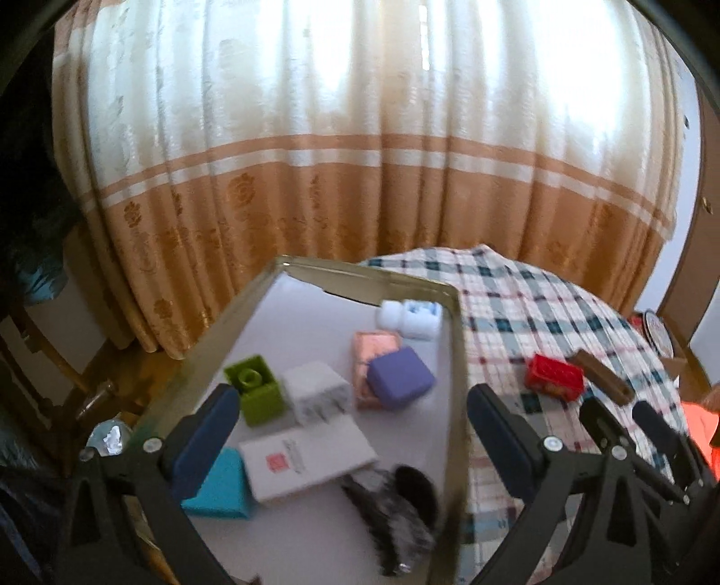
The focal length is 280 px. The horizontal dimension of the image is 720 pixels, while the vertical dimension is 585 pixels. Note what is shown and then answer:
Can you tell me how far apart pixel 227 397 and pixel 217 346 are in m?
0.14

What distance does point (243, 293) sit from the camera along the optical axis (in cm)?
24.0

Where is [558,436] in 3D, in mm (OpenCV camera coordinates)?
(184, 114, 174)

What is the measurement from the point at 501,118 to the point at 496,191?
158 millimetres

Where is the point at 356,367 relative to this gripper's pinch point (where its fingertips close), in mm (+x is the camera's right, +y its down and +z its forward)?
(4, 13, 85)

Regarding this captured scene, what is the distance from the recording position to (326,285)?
306 millimetres

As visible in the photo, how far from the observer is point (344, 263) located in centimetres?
28.8

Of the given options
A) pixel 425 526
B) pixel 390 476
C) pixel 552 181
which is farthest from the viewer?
pixel 552 181

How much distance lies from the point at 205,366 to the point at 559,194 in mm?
777

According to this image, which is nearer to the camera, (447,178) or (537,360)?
(537,360)

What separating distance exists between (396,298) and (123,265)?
899 mm

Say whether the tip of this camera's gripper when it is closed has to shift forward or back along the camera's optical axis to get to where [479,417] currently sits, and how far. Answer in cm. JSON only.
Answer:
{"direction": "back", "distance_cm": 3.9}

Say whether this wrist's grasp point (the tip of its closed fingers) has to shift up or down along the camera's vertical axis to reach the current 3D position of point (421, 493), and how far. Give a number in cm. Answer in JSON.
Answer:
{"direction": "down", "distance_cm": 6.3}

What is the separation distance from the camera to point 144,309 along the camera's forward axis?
77.8cm

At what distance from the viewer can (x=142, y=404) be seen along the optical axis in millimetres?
787

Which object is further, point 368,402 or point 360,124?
point 360,124

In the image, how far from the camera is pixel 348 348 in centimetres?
25.1

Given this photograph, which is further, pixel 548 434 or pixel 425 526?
pixel 548 434

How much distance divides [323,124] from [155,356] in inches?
43.30

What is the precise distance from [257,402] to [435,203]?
1.652 feet

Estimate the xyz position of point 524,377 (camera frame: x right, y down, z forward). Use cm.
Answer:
(17.2, 7.0, 23.0)

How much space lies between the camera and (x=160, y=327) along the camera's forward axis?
83.1 centimetres

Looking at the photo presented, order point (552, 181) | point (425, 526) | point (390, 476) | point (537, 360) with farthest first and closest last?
point (552, 181) → point (537, 360) → point (390, 476) → point (425, 526)

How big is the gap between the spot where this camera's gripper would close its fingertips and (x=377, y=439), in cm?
8.4

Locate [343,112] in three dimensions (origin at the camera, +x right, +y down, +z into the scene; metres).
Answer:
(-0.017, -0.404, 0.466)

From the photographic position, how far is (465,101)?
14.76 inches

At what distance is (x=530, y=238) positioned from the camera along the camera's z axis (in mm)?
532
